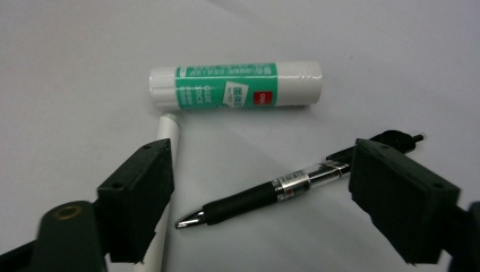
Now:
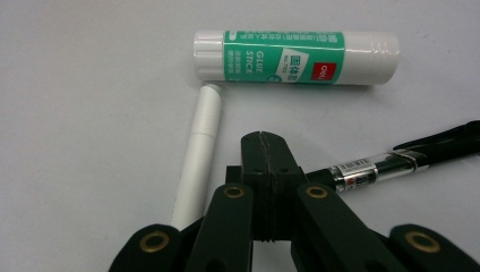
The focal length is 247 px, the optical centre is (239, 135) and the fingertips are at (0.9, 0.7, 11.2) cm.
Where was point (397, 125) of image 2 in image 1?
[329, 137]
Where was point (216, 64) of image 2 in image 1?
[170, 98]
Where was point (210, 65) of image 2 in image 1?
[165, 99]
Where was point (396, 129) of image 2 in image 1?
[329, 140]
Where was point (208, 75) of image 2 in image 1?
[165, 107]
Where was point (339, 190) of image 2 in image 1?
[279, 199]
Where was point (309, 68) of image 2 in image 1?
[250, 96]
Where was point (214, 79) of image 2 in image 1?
[172, 109]
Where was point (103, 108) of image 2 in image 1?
[73, 140]
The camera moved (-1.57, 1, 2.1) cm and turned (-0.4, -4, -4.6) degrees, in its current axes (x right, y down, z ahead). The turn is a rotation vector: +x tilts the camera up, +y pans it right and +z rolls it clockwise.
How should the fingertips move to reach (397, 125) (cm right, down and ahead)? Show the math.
In image 1: (329, 137)
Lens distortion: small
Without the rotation = (329, 137) rotated by (0.4, 4, 4.6) degrees = (349, 143)
Disparity in x = 349 - 397 = -48 px
Pixels from centre = 349 - 239 = 110 px
Depth = (focal length * move right - pixels from centre * move ahead) / disparity = (247 * (-1.57) - 110 * 2.1) / (-48) = (-387.79 - 231) / (-48) = -618.79 / (-48) = 12.9 cm
Right of the camera ~ 8.4 cm
Down from the camera ~ -0.6 cm
Offset = (right, down, depth) - fingertips = (8.4, -0.6, 12.9) - (0.9, 0.7, 11.2) = (7.5, -1.3, 1.7) cm
Between the fingers? no
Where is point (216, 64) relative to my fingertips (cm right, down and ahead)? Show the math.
In image 1: (170, 98)
Lens distortion: small
Without the rotation = (170, 98) rotated by (0.4, 4, 4.6) degrees = (191, 92)
Disparity in y = 92 - 64 = 28 px
Pixels from centre = 92 - 135 = -43 px
Depth = (focal length * move down - pixels from centre * move ahead) / disparity = (247 * 1 - (-43) * 2.1) / 28 = (247 - (-90.3)) / 28 = 337.3 / 28 = 12.0 cm
Right of the camera = (x - centre x) * depth / focal length = (216 - 239) * 12.0 / 247 = -1.1 cm
Down from the camera = (y - centre y) * depth / focal length = (64 - 135) * 12.0 / 247 = -3.4 cm
Offset = (right, down, depth) - fingertips = (-1.1, -3.4, 12.0) - (0.9, 0.7, 11.2) = (-2.0, -4.1, 0.8) cm
Between the fingers? no
